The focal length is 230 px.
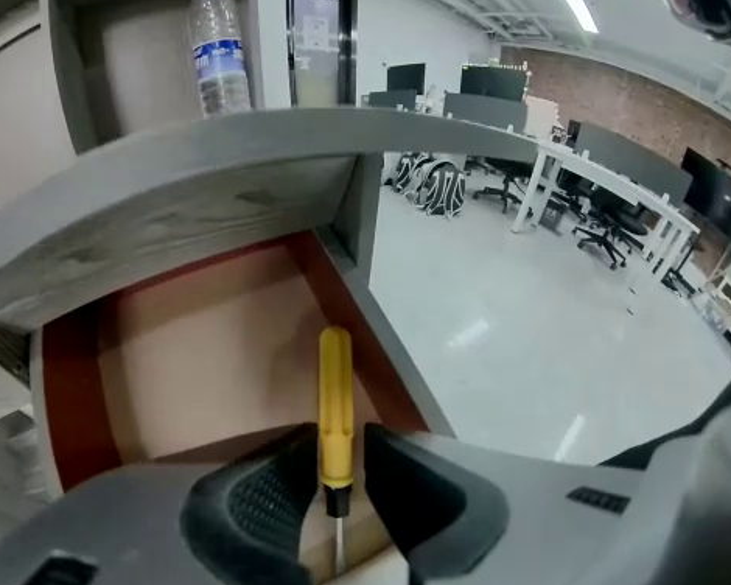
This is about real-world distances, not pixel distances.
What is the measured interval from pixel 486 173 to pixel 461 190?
234.9cm

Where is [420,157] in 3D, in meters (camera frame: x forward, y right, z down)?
(2.020, 0.518, -1.240)

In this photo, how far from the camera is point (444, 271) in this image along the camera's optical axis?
4.552 ft

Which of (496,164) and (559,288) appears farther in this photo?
(496,164)

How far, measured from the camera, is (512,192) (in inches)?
97.98

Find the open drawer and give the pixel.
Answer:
[70,386]

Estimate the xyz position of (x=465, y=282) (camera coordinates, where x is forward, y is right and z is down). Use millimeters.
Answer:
(1323, 582, -64)

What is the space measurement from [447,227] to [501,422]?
1.490 metres

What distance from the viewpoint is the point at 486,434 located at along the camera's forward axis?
69.7 centimetres

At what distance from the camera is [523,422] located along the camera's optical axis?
0.728 metres

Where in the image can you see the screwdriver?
(335, 403)

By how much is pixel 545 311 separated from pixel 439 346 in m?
0.756

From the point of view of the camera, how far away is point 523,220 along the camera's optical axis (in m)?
1.821

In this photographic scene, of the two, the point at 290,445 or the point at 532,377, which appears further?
the point at 532,377

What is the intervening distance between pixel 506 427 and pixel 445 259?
103.9 cm

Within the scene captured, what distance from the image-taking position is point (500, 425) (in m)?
0.722

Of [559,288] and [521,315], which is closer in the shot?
[521,315]

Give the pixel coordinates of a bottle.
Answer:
(216,41)

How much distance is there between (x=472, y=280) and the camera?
1.339 meters

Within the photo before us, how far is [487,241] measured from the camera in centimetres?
171.7
